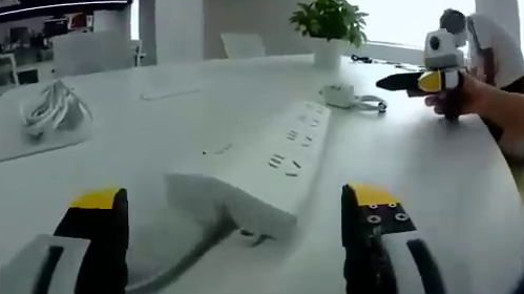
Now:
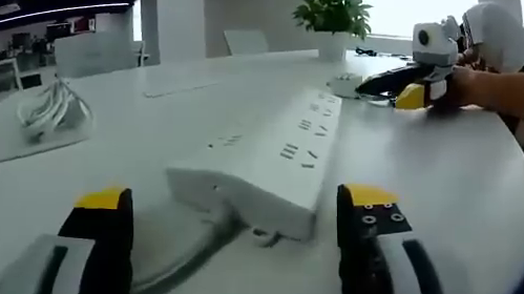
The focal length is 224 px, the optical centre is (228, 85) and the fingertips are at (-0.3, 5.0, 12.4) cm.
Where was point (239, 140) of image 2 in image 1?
[231, 148]
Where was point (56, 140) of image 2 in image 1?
[55, 140]
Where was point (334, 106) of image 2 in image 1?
[322, 117]
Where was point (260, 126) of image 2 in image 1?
[251, 135]
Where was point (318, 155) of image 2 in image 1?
[302, 165]
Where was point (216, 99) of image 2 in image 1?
[211, 104]
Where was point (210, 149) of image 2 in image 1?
[204, 156]
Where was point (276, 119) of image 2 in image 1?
[267, 127]
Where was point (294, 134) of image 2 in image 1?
[281, 145]
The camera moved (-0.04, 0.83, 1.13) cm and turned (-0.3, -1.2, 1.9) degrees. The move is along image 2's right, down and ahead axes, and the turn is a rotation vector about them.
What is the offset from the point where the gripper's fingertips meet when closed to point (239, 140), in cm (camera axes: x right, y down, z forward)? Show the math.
Same point in image 1: (231, 148)
Lens distortion: small
Without the rotation = (231, 148) rotated by (0.3, 1.2, -1.9) degrees = (238, 147)
Parallax in y = 147 - 140 = 7 px, too small to triangulate
Depth by eye ≈ 14.6 cm
Right of the camera = (x - centre x) · depth / focal length = (239 - 228) · 14.6 / 224 = 0.7 cm
Down from the camera = (y - centre y) · depth / focal length = (140 - 85) · 14.6 / 224 = 3.6 cm
Offset = (right, down, depth) - fingertips = (0.7, 3.6, 14.6) - (-0.3, 5.0, 12.4) = (1.0, -1.4, 2.2) cm
Would the fingertips close on that exact spot? no
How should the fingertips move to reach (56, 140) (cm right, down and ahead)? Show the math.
Same point in image 1: (55, 140)
Lens distortion: too large to triangulate
Depth by eye ≈ 19.3 cm
Right of the camera ≈ -19.6 cm
Down from the camera ≈ 6.3 cm
Offset = (right, down, depth) - fingertips = (-19.6, 6.3, 19.3) - (-0.3, 5.0, 12.4) = (-19.3, 1.3, 6.9) cm
Would the fingertips close on that exact spot? no
